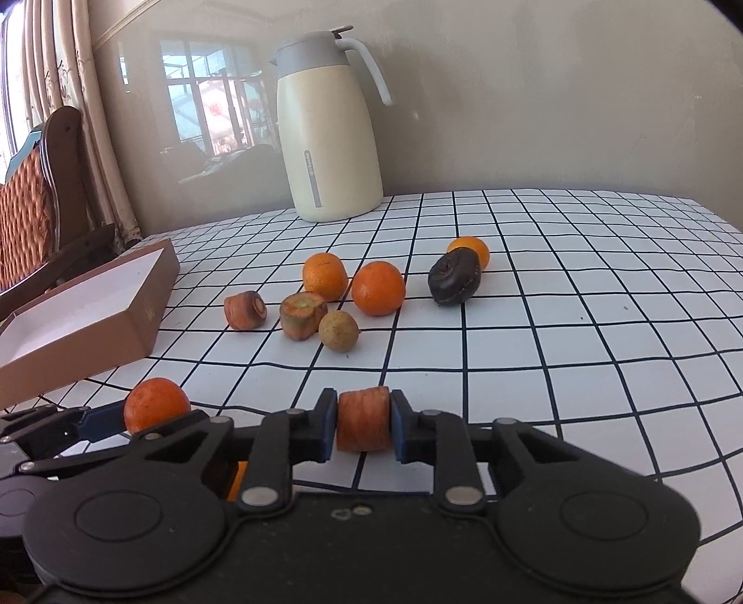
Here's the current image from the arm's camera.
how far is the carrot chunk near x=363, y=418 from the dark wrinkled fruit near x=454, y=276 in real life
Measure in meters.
0.132 meters
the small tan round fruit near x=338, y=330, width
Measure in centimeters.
2.6 centimeters
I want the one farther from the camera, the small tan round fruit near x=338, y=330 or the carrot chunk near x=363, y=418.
the small tan round fruit
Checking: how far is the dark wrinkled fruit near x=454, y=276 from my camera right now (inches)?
9.0 inches
